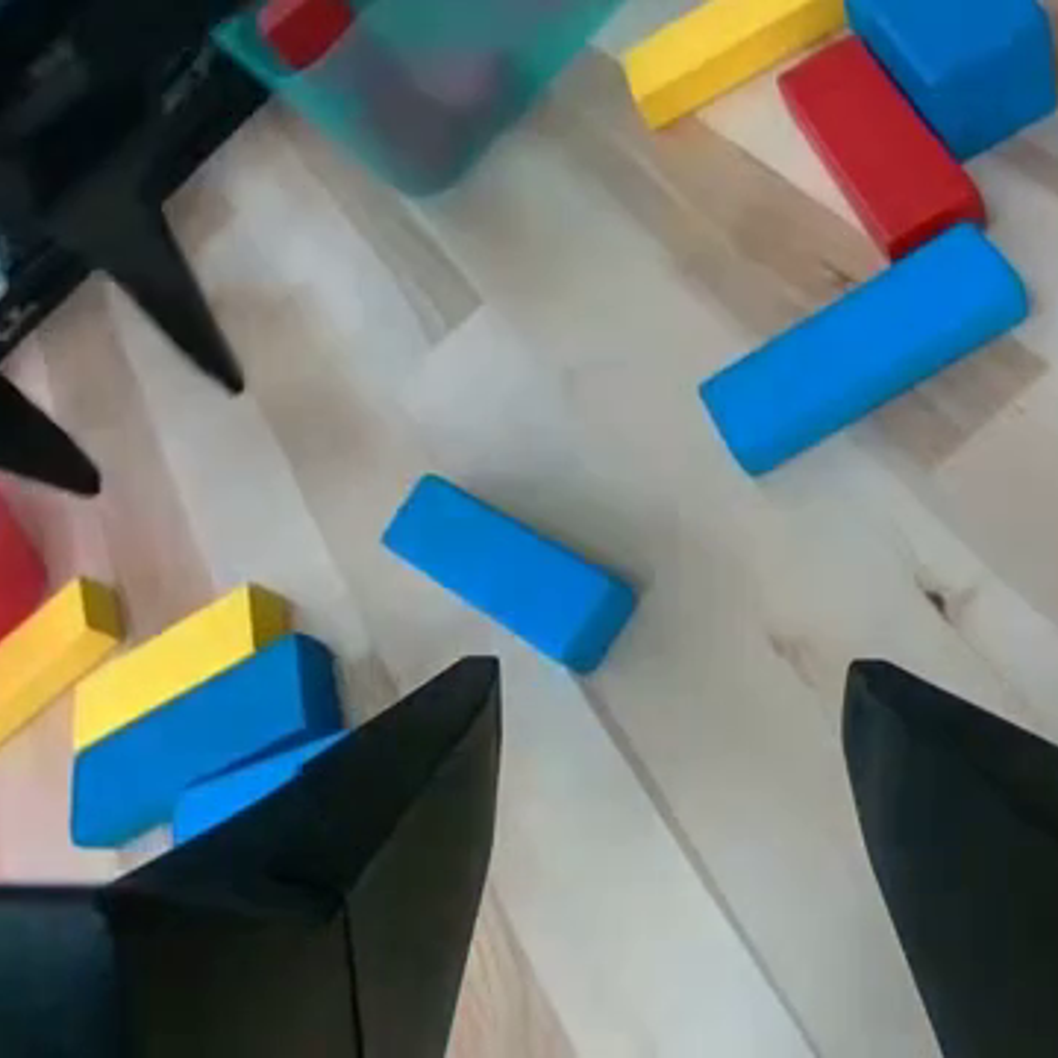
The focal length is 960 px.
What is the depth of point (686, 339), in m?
0.266
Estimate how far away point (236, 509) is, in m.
0.328
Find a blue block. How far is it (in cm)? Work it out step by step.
Location: (947, 298)
Edges: (723, 433), (1006, 264)
Span in pixels = √((1006 − 723)² + (433 − 264)²) = 330 px
Real span ≈ 7.3 cm
Distance = focal length × real span ÷ span in pixels = 960 × 7.3 ÷ 330 = 21.2 cm
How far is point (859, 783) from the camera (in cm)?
10.1
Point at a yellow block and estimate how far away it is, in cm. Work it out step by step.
Location: (66, 636)
Edges: (0, 644), (48, 700)
Span in pixels = √((48 − 0)² + (700 − 644)²) = 74 px
Real span ≈ 2.7 cm
Distance = focal length × real span ÷ span in pixels = 960 × 2.7 ÷ 74 = 35.0 cm
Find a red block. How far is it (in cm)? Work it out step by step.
Location: (900, 177)
Edges: (836, 179), (924, 121)
Span in pixels = √((924 − 836)² + (179 − 121)²) = 105 px
Real span ≈ 2.5 cm
Distance = focal length × real span ÷ span in pixels = 960 × 2.5 ÷ 105 = 22.9 cm
